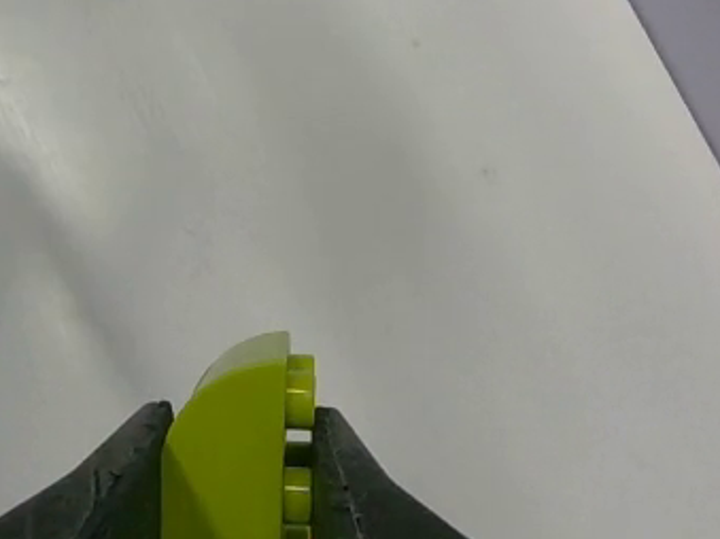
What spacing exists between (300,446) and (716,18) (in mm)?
452

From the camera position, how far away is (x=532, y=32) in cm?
50.7

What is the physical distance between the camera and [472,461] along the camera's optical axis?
0.435m

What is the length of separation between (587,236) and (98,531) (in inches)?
17.14

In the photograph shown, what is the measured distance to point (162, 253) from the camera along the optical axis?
15.92 inches

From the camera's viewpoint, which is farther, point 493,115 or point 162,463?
point 493,115

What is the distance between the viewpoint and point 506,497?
1.436 ft

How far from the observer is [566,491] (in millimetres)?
450

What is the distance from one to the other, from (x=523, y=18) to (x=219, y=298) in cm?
24.9

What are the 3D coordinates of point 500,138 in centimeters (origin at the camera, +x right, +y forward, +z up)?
(7.7, 48.4, 7.3)

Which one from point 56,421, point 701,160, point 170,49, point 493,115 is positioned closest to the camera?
point 56,421

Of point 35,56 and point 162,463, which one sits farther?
point 35,56

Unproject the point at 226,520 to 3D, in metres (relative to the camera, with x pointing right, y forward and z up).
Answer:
(-0.021, 0.126, -0.039)

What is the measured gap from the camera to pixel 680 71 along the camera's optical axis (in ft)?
1.737

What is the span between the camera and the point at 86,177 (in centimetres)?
40.0

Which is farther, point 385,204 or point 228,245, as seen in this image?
point 385,204

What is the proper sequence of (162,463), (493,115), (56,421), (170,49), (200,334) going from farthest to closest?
(493,115)
(170,49)
(200,334)
(56,421)
(162,463)

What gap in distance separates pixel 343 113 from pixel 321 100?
0.013 meters

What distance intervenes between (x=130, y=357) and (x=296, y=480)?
277 mm

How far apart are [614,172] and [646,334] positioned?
0.312 ft

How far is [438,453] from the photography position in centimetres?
43.0

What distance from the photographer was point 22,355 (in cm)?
37.1

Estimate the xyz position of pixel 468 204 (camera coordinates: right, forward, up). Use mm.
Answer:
(58, 468, 35)
